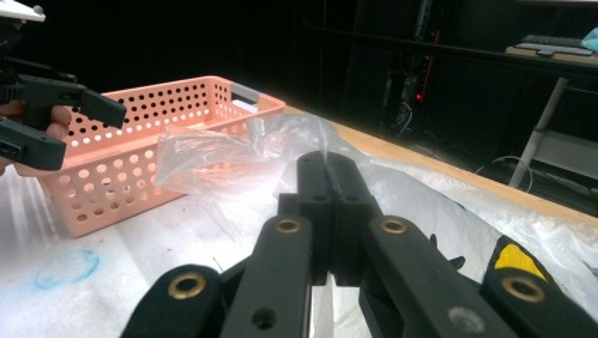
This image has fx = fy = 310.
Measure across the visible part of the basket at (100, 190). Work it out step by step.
Real span ≈ 28.3 cm
Edge pixels: (42, 187), (265, 94)
Span in pixels = √((265 − 42)² + (187 − 94)²) = 242 px
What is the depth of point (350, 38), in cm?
124.1
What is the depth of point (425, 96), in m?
1.95
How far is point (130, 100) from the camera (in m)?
0.48
